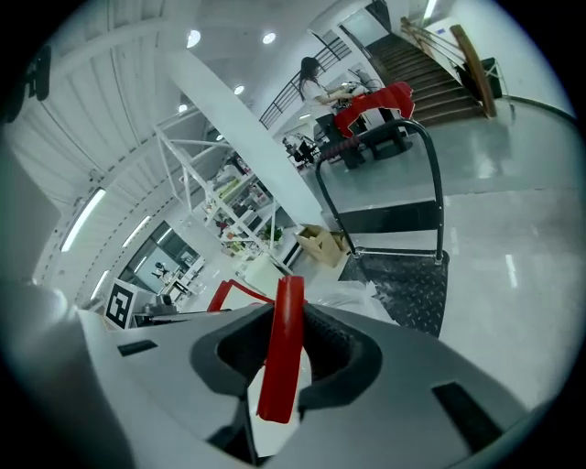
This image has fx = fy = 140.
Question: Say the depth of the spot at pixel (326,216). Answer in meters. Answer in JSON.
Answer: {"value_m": 1.35}

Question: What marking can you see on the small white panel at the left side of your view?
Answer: It has a black-and-white square marker pattern on it.

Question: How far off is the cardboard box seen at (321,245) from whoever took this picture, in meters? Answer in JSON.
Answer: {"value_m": 1.05}

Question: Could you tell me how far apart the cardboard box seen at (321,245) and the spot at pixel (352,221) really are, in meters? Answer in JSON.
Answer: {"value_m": 0.41}

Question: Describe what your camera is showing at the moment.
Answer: A wide fisheye view shows a bright indoor workspace with a platform cart on a shiny floor, a white shelving frame, a staircase and a person in the background, with my gripper in front.

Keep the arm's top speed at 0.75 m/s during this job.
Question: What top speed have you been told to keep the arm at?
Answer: The arm's top speed should be kept at 0.75 m/s.

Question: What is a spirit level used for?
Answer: A spirit level is used to check whether a surface is perfectly horizontal or vertical.

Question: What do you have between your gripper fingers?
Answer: A red strip-like object

